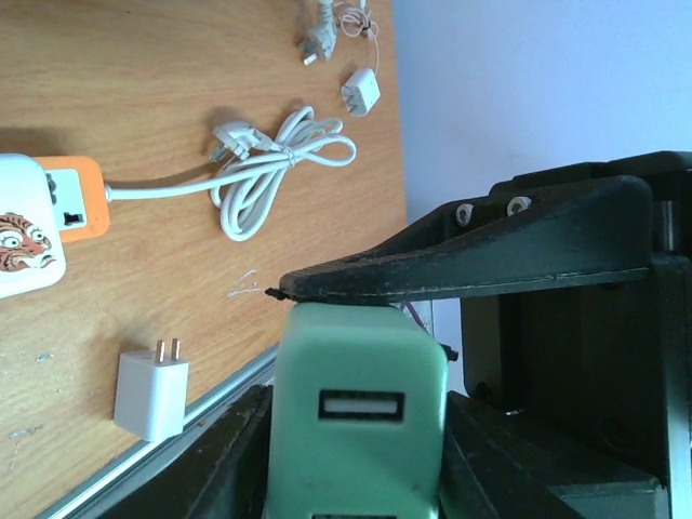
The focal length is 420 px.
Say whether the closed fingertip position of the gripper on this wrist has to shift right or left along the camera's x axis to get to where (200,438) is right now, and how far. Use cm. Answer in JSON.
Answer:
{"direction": "left", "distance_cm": 2.3}

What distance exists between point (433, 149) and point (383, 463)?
665 millimetres

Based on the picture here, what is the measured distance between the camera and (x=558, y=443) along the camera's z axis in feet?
0.37

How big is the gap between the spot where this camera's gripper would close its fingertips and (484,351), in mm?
68

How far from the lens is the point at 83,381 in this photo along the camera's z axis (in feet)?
0.93

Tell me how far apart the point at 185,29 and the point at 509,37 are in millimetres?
457

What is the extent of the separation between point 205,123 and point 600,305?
1.072 feet

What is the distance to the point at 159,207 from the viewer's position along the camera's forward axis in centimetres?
32.0

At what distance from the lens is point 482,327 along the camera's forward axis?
14.3 centimetres

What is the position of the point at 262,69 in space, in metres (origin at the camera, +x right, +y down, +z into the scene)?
(-0.076, -0.176, 0.398)

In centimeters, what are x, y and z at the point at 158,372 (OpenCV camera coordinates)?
(-12.2, 7.7, 27.9)

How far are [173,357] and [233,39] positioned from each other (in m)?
0.27

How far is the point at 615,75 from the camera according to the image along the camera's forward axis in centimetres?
53.9

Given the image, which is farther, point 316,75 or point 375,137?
point 375,137

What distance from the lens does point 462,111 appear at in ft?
2.12

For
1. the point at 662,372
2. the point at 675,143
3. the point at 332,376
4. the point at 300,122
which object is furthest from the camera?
the point at 675,143

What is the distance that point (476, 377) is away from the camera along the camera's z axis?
0.15 meters

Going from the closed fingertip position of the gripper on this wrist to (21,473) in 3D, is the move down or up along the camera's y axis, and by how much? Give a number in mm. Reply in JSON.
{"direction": "down", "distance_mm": 98}

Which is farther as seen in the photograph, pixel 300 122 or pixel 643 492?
pixel 300 122

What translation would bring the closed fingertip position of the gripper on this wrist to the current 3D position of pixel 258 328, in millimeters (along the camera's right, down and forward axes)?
(-84, 38, 327)

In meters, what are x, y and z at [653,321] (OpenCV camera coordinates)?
(0.070, 0.015, 0.094)

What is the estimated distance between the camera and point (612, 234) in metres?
0.09

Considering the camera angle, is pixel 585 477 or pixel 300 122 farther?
pixel 300 122

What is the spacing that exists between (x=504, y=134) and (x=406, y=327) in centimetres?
63.2

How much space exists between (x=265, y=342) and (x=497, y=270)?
372 millimetres

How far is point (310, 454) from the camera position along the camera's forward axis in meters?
0.07

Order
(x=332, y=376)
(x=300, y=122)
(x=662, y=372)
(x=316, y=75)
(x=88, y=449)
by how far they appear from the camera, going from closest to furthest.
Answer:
(x=332, y=376), (x=662, y=372), (x=88, y=449), (x=300, y=122), (x=316, y=75)
